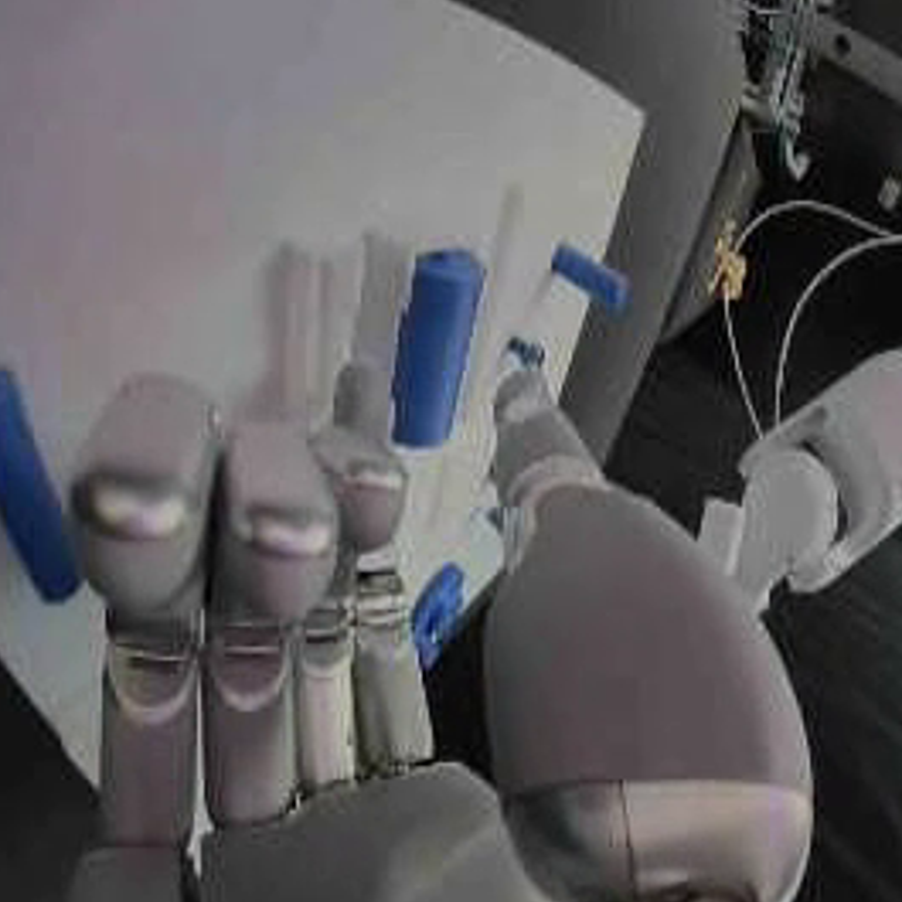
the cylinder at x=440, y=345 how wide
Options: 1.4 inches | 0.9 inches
0.9 inches

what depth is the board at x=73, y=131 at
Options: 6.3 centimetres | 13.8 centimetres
6.3 centimetres

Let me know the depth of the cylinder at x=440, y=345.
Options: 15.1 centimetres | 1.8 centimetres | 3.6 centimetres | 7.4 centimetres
15.1 centimetres

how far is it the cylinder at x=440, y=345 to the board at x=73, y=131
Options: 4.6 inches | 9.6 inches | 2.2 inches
4.6 inches

